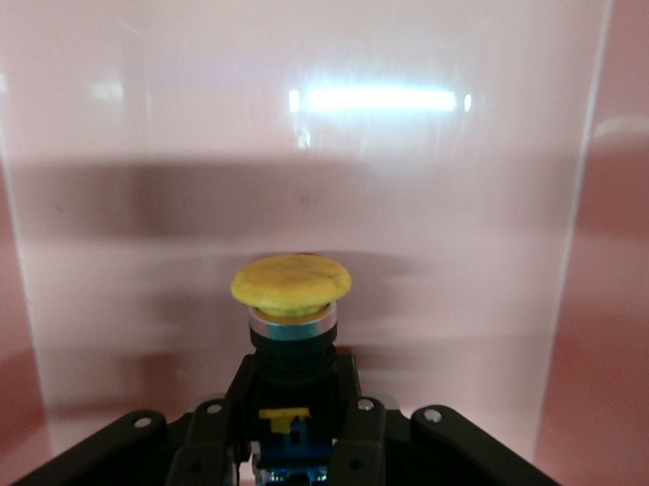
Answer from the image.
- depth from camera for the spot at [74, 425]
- roughly 166 mm
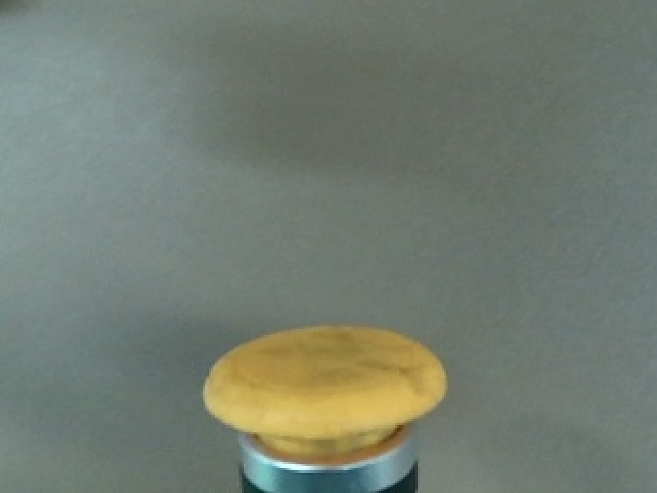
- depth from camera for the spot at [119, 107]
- roughly 255 mm
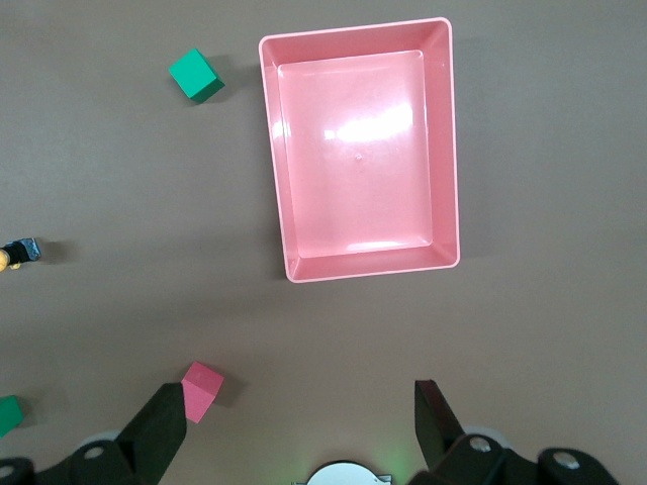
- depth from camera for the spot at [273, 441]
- roughly 708 mm
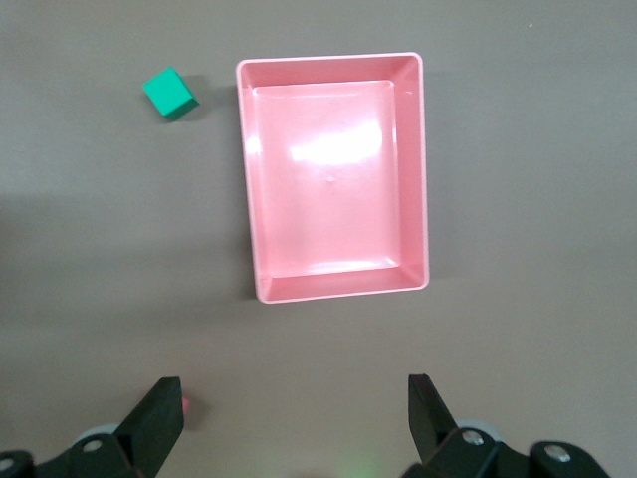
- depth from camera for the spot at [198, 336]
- roughly 632 mm
